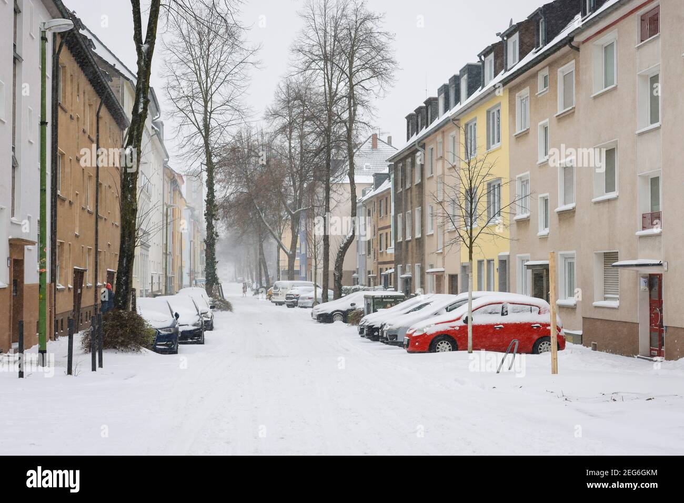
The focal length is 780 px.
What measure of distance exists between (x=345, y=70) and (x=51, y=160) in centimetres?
1693

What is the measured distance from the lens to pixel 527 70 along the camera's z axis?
1007 inches

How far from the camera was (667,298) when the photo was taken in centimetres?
1714

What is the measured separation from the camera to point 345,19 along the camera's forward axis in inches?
1479

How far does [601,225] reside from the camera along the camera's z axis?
2073 centimetres

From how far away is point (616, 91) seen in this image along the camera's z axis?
19922 mm

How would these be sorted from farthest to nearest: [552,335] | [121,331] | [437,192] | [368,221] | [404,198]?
1. [368,221]
2. [404,198]
3. [437,192]
4. [121,331]
5. [552,335]

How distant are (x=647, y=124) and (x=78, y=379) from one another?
46.0 ft

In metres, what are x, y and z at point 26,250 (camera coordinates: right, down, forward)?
(-8.85, -0.03, 21.94)

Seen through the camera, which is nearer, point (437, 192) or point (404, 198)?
point (437, 192)

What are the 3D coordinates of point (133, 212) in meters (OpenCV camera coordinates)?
(-5.06, -0.94, 18.94)

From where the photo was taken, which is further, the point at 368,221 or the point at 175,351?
the point at 368,221

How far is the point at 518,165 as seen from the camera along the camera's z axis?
27281mm

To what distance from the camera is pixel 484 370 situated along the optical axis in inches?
576

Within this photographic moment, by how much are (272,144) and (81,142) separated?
87.5 ft

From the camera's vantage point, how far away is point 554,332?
13.0 metres

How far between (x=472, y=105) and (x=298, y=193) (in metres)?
27.4

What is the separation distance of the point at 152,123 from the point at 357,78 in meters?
29.3

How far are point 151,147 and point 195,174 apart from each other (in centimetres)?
1864

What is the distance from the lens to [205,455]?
22.7 feet

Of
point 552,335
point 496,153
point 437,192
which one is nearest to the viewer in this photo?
point 552,335

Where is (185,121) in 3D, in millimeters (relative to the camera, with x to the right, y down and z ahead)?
(-8250, -6877, 41188)

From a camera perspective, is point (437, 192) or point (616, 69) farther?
point (437, 192)
